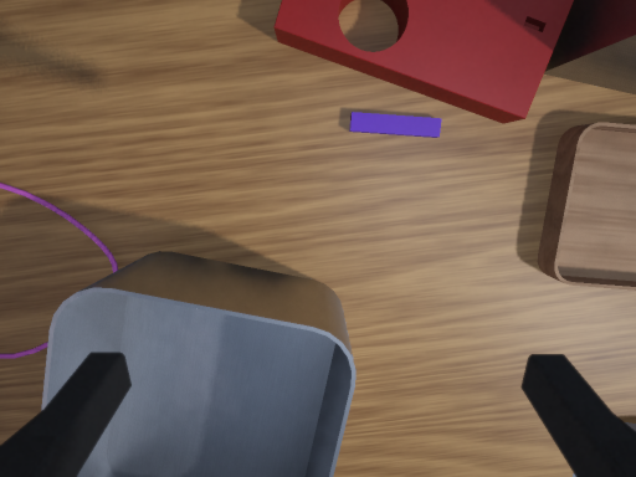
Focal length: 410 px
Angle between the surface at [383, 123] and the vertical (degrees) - 90 degrees
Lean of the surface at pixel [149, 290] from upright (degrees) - 2 degrees
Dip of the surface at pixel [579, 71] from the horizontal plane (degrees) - 90 degrees
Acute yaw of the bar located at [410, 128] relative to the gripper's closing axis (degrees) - 4 degrees
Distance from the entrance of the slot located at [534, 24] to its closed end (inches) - 0.3 in
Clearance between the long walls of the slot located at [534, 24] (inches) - 0.2 in
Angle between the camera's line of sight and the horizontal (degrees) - 80 degrees
